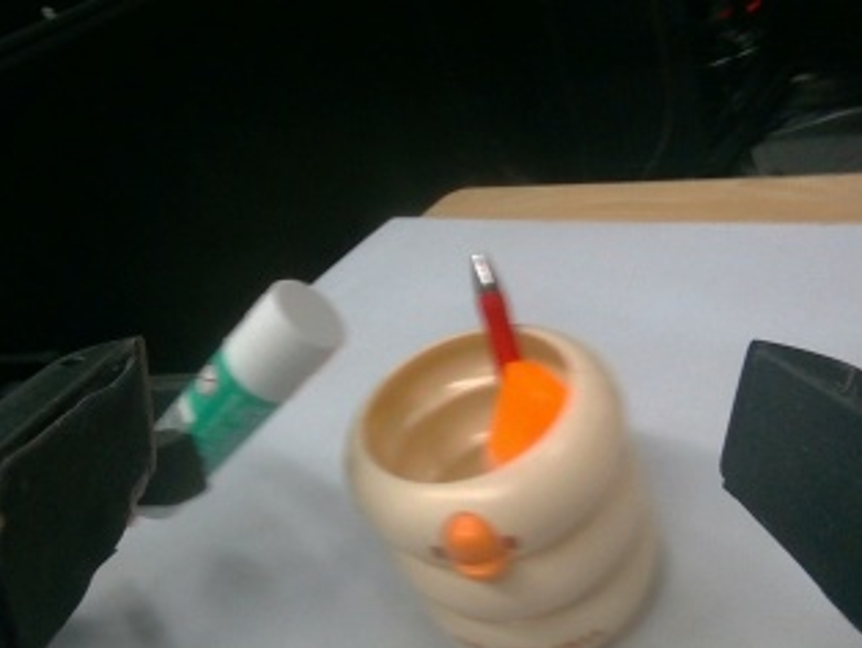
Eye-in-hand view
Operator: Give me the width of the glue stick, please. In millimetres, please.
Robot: roughly 24 mm
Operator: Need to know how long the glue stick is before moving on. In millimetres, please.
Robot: roughly 58 mm
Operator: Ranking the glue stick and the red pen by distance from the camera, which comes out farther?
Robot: the red pen
